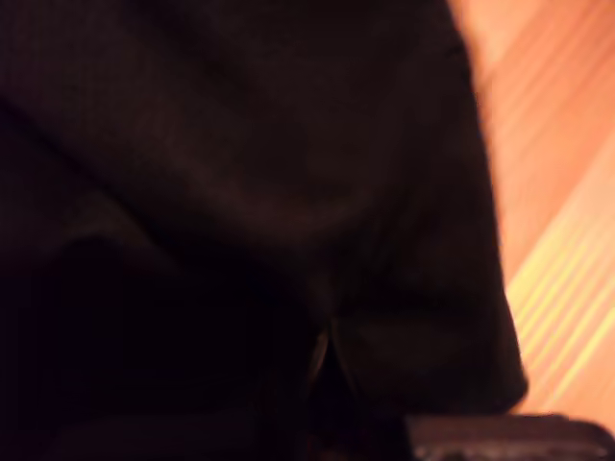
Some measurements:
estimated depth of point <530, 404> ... 139 mm.
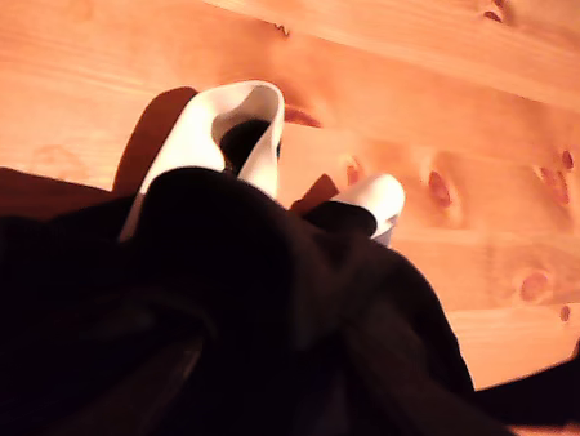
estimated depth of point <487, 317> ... 360 mm.
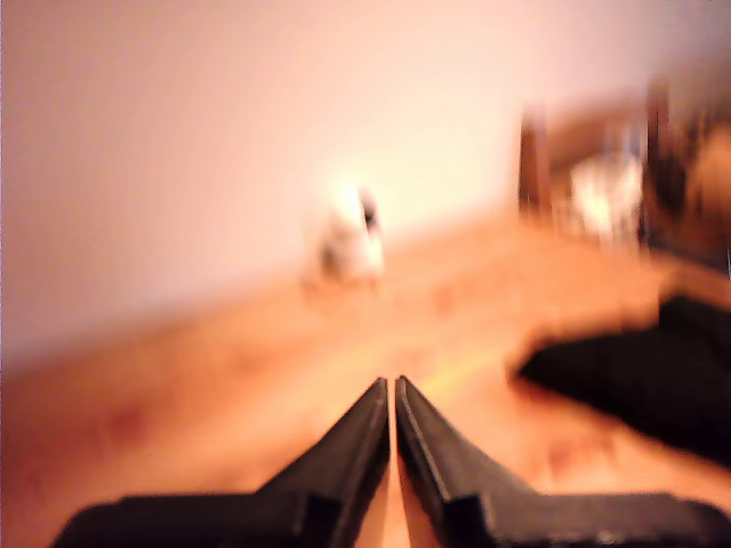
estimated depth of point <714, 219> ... 830 mm.
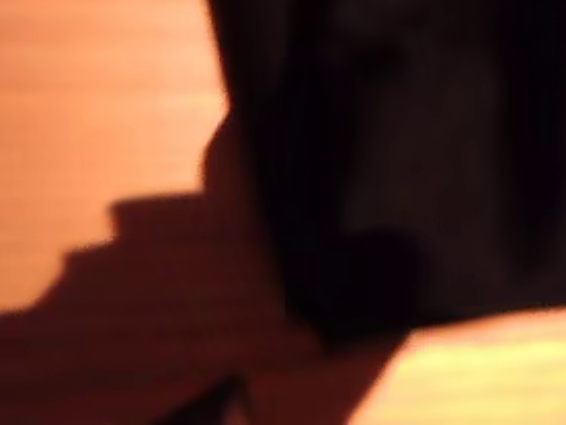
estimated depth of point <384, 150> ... 164 mm.
